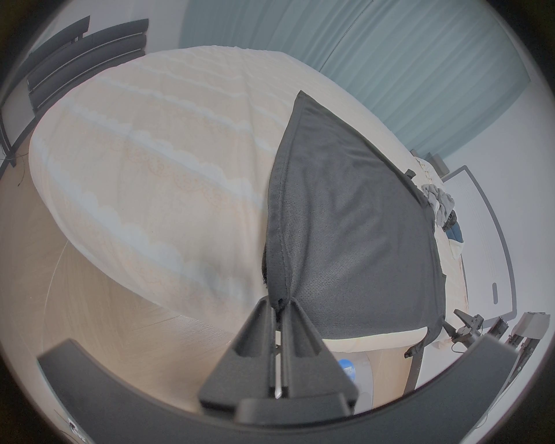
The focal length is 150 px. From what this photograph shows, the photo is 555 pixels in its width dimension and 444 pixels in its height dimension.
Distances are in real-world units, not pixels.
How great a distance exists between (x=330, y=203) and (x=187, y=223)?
147 mm

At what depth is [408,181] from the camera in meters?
0.347

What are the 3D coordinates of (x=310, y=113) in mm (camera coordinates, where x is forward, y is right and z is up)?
(251, 65, 213)

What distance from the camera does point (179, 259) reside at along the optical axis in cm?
9.2

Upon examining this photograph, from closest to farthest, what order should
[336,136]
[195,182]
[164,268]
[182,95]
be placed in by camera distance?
[164,268], [195,182], [182,95], [336,136]

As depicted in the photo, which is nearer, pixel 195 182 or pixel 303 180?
pixel 195 182

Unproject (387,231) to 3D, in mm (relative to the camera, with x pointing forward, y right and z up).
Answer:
(205, 176, -14)

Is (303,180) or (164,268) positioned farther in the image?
(303,180)

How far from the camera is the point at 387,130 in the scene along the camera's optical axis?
2.651ft

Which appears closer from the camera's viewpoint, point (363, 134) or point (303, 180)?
point (303, 180)

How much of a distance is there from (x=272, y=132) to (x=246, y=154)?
0.220ft

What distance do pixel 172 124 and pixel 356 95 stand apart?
166.0 cm

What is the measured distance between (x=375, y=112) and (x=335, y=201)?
65.48 inches

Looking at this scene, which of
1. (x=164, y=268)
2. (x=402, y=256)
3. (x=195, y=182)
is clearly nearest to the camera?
(x=164, y=268)

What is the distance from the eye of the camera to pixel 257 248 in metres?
0.117

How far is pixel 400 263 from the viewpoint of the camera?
0.192 metres

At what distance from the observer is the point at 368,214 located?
0.195 m

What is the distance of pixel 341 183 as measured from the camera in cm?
19.5

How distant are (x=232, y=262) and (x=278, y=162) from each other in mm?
115

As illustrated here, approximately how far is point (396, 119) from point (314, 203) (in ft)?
5.849

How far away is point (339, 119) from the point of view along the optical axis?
0.306 metres

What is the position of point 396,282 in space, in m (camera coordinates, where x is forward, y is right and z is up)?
(0.172, 0.172, -0.087)

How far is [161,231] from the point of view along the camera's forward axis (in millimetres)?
91
